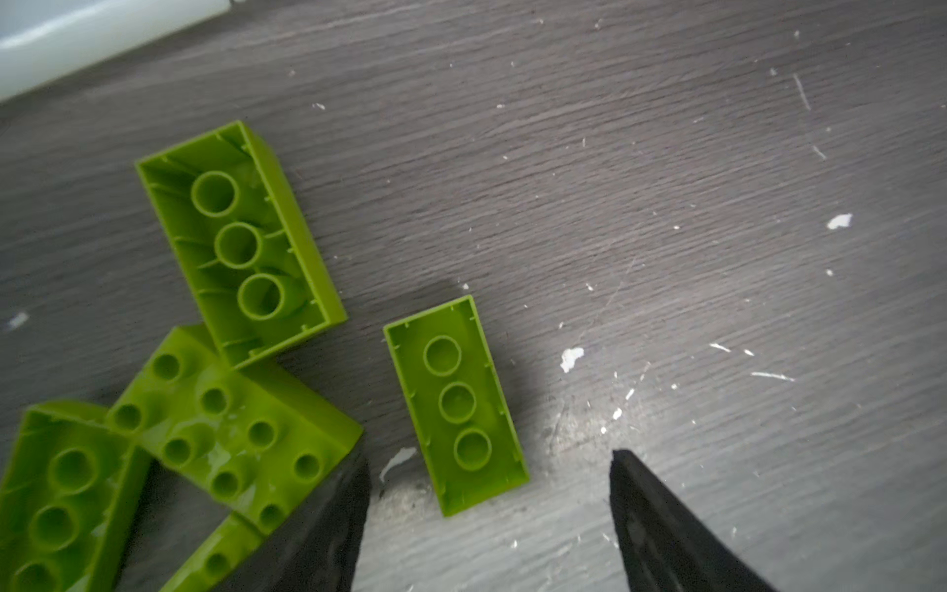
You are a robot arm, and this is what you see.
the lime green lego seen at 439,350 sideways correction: left: 15 mm
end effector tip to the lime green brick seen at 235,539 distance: 77 mm
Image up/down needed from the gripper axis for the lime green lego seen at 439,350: up
